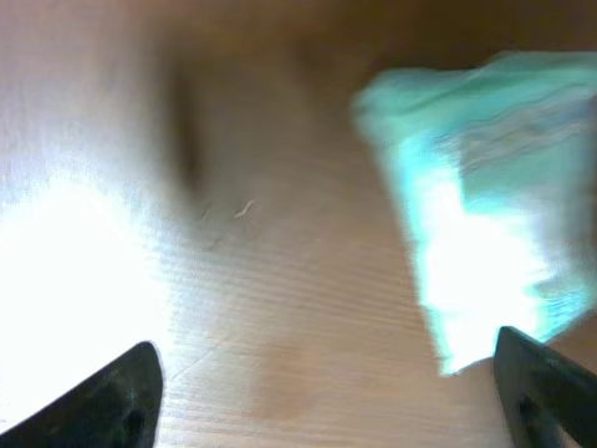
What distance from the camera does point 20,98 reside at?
114 millimetres

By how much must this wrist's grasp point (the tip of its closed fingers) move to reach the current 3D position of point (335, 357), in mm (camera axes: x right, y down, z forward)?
(12, 23, 77)

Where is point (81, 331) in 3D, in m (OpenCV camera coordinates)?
(-0.075, 0.037, 0.142)

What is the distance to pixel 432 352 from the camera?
184 mm

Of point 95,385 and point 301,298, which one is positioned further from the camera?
point 301,298

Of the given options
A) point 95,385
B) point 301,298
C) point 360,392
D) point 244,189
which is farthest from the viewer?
point 360,392

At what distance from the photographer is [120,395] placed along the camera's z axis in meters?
0.074

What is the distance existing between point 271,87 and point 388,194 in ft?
0.189

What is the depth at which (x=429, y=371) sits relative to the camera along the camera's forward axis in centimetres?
18.8

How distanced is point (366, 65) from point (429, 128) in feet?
0.108

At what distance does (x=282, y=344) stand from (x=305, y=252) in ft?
0.134

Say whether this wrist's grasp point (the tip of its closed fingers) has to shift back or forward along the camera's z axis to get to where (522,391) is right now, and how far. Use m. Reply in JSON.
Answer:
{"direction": "back", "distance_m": 0.019}

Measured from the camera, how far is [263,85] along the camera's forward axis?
12.7 centimetres

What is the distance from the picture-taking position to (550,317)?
195 mm

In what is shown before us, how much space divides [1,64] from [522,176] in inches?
7.11

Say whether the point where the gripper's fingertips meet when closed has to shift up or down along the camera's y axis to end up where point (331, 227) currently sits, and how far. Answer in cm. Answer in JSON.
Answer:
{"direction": "up", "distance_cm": 3.3}

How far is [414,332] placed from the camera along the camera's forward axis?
177mm

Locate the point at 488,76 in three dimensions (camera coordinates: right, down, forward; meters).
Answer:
(0.068, -0.053, 0.141)

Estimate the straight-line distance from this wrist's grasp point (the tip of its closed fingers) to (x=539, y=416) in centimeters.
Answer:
4.6

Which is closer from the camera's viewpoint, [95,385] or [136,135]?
[95,385]

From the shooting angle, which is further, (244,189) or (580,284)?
(580,284)

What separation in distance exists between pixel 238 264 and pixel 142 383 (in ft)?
0.223

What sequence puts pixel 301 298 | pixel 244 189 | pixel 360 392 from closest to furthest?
pixel 244 189, pixel 301 298, pixel 360 392

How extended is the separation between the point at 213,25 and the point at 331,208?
70mm

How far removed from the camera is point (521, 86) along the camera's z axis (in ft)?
0.477

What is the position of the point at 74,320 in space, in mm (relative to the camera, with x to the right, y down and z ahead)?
(-76, 33, 140)

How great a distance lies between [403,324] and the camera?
17.4 cm
